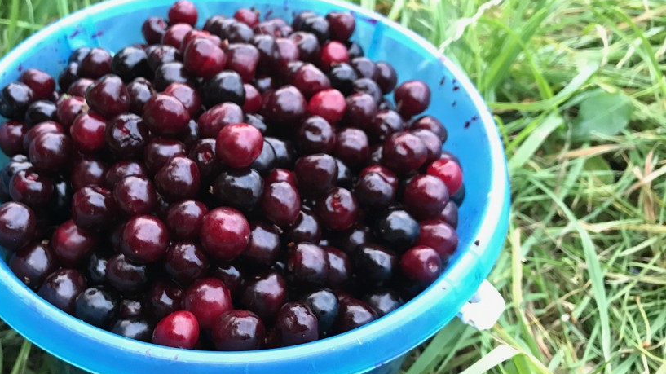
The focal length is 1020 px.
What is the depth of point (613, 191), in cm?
50.9
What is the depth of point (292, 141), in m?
0.404
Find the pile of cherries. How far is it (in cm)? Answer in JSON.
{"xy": [225, 183], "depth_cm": 36.2}
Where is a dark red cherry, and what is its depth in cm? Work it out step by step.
Pixel: (224, 233)
Opposite edges: (223, 260), (224, 208)
Apparent size = √((224 - 223)² + (260 - 208)²) = 52 px
True size ≈ 1.8 cm
Distance from the camera = focal length · true size / apparent size = 1020 · 1.8 / 52 = 35.3 cm
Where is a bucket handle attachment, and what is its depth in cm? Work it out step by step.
Pixel: (483, 307)
Opposite edges: (469, 325), (496, 290)
Apparent size = √((496 - 469)² + (325 - 290)²) = 44 px
True size ≈ 1.6 cm
Distance from the camera = focal length · true size / apparent size = 1020 · 1.6 / 44 = 37.1 cm
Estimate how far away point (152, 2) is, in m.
0.479
